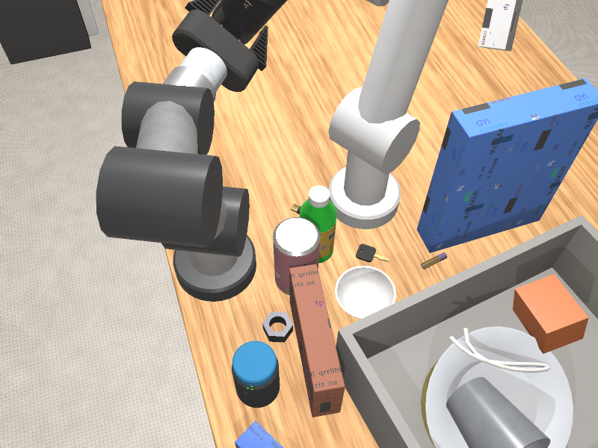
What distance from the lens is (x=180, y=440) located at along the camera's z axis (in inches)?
56.99

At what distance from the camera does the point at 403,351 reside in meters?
0.85

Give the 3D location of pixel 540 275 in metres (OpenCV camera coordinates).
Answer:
(0.378, 0.080, 0.929)

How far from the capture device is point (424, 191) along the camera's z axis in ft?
3.37

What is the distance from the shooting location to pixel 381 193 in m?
0.95

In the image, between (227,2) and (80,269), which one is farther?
(80,269)

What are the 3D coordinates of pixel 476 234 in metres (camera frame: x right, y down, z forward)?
(0.286, 0.017, 0.957)

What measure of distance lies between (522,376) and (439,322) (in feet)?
0.48

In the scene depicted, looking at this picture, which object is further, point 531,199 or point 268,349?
point 531,199

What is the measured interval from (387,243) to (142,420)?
2.849 feet

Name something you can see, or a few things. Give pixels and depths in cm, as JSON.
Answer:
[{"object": "key", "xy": [368, 254], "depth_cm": 94.8}, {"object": "box", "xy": [315, 341], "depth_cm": 75.8}]

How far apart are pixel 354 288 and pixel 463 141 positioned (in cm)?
28.5

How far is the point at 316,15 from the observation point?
1.32 m

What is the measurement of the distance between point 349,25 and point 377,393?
87.3 centimetres

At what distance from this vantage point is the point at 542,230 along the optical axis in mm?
982

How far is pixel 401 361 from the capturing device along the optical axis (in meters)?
0.84

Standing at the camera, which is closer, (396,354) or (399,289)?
(396,354)

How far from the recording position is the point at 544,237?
2.719ft
